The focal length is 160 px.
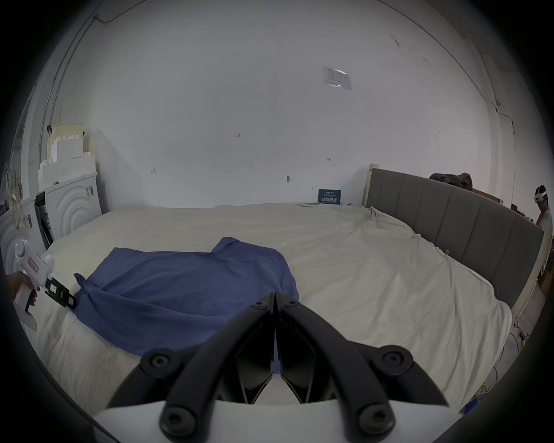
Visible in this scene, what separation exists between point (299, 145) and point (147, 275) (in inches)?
41.46

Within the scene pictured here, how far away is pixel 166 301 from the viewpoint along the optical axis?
290 millimetres

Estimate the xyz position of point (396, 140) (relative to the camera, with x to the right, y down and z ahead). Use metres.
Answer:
(0.989, -0.681, 1.019)

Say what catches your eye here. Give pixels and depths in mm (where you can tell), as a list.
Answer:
- grey padded headboard (449, 215)
- wrinkled cream sheet (374, 269): 432 mm

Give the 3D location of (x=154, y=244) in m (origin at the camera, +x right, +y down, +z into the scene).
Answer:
(-0.468, 0.087, 0.509)

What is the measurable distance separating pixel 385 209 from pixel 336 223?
38.8 cm

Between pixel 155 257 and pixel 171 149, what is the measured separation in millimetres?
831

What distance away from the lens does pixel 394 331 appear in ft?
0.782

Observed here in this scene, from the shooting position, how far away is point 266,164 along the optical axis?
3.352 ft

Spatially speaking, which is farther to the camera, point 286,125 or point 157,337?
point 286,125

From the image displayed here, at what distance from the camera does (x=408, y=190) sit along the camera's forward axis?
0.669 metres

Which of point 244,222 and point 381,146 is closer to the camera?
point 244,222

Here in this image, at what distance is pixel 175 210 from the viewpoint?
948mm

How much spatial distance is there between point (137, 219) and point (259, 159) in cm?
84.4

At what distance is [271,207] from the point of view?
3.247 ft

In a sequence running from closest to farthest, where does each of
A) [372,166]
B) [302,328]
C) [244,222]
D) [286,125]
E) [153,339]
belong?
[302,328], [153,339], [244,222], [286,125], [372,166]

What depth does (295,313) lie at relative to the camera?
7.6cm

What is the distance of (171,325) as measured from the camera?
9.44 inches
